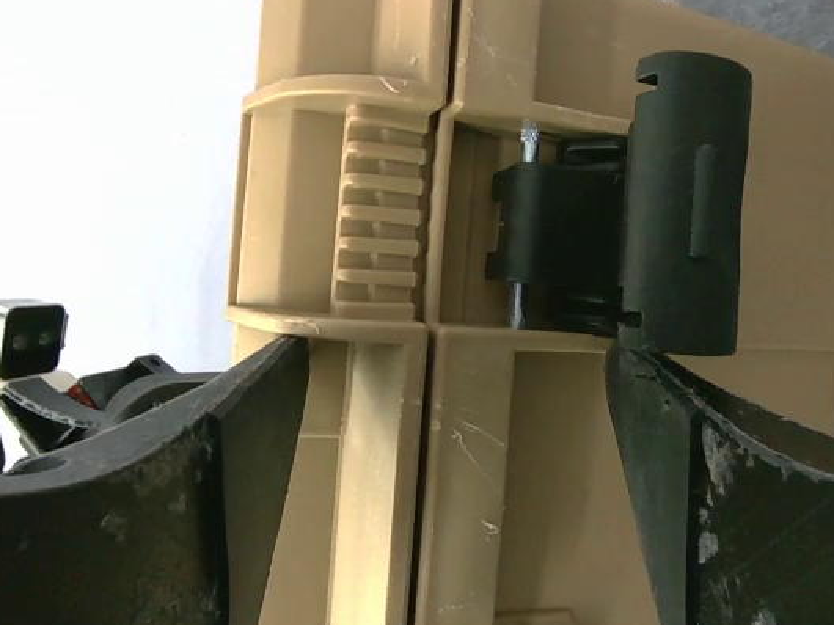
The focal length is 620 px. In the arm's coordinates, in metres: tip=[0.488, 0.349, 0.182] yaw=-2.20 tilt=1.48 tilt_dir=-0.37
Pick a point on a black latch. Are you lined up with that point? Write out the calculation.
Black latch: pixel (583, 215)
Where the gripper would land if it went straight down: (455, 346)
Offset right in the image ≈ 0.022 m
Offset up in the image ≈ 0.029 m
Image right, in the arm's axes = (cos(yaw), sin(yaw)) = (cos(-2.20), sin(-2.20)) = (-0.589, -0.808)
Image up, in the arm's axes = (-sin(yaw), cos(yaw)) = (0.808, -0.589)
Move = offset right · image right + offset up · image up = 0.022 · (-0.589, -0.808) + 0.029 · (0.808, -0.589) = (0.010, -0.035) m
Goal = tip + move = (0.488, 0.349) + (0.010, -0.035) = (0.498, 0.314) m
Distance to move = √(0.010² + (-0.035)²) = 0.036 m
Lined up (within 0.02 m)? 0.036 ≥ 0.02, so no
